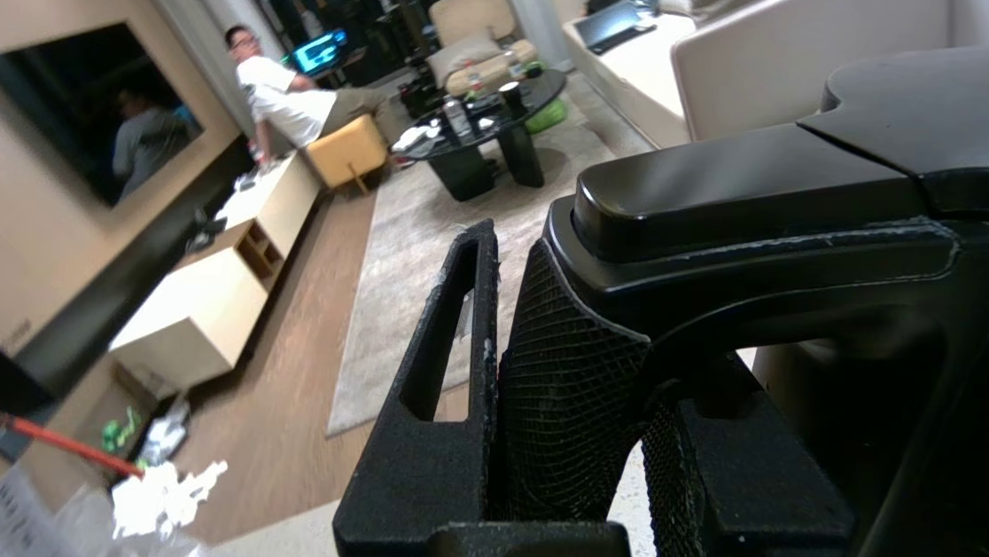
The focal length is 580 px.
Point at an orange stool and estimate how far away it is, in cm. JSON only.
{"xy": [345, 149], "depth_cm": 346.8}
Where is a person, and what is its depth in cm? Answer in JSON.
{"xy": [278, 98], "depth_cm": 340.8}
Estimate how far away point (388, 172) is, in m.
3.849
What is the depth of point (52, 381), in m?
2.082
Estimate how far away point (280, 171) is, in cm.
342.4
